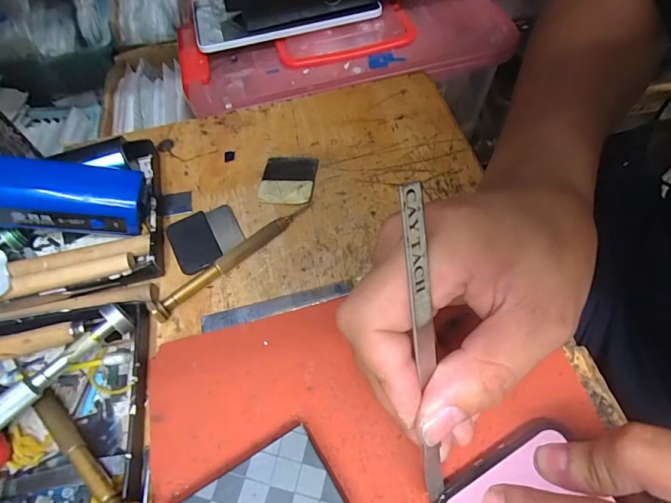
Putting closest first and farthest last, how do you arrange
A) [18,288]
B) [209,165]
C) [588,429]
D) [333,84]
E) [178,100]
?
1. [588,429]
2. [18,288]
3. [209,165]
4. [333,84]
5. [178,100]

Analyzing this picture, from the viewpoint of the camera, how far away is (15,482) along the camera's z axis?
178 mm

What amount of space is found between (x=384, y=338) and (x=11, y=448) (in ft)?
0.61

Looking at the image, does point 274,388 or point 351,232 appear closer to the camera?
point 274,388

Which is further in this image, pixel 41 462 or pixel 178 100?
pixel 178 100

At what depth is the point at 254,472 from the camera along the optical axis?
0.17 metres

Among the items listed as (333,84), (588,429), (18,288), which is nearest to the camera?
(588,429)

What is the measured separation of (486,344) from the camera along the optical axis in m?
0.15

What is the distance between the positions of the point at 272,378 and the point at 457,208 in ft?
0.41

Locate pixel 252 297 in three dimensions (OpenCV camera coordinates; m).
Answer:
(-0.048, 0.026, 0.233)

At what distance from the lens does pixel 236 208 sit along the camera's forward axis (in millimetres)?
264

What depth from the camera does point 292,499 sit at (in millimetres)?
164

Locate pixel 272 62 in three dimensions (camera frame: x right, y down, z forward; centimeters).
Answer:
(-6.1, -18.1, 38.8)

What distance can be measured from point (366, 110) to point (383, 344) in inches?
8.39

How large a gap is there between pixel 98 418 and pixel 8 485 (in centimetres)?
4.0

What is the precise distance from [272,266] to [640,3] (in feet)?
0.91

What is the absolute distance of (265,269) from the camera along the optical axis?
24.1 cm

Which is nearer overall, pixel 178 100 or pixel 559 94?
pixel 559 94

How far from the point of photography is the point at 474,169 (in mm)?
266

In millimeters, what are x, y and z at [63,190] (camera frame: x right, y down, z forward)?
(-149, -33, 222)

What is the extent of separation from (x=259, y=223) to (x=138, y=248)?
72 millimetres

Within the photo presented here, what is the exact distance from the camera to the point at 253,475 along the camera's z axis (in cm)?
16.8

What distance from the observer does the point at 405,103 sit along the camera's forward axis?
0.30m
